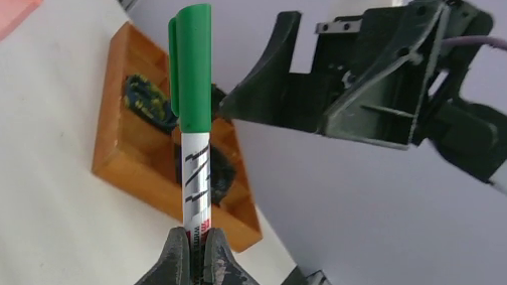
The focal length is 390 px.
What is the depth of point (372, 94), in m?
0.26
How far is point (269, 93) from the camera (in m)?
0.33
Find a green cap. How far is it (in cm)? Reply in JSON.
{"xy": [189, 28], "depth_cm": 12.6}
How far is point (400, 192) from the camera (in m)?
0.69
